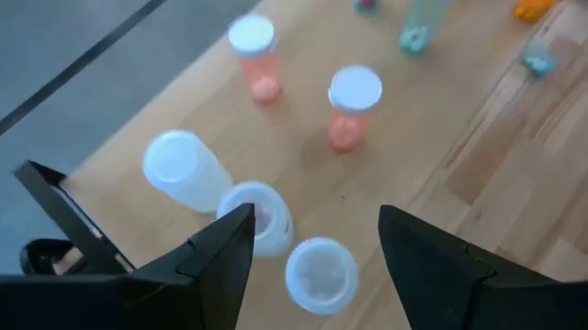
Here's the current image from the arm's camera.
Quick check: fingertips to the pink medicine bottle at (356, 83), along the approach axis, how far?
Around 2.5in
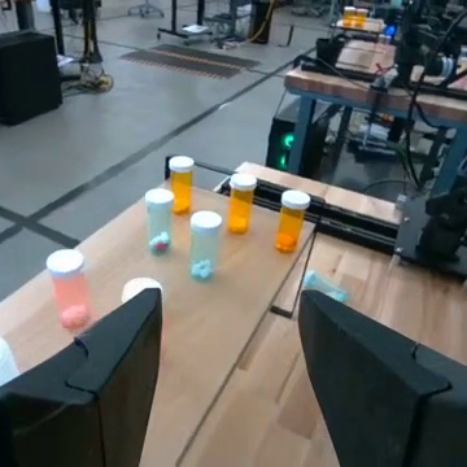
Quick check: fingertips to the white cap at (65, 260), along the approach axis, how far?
Around 7.3in
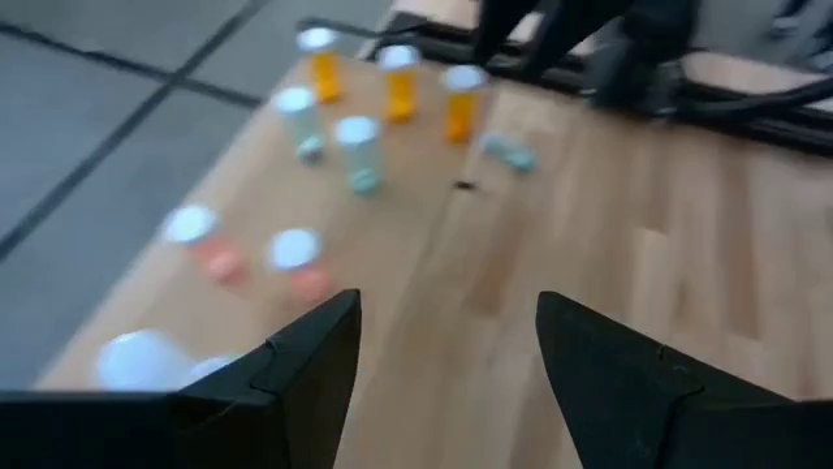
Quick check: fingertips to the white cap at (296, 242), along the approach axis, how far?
Around 5.3in
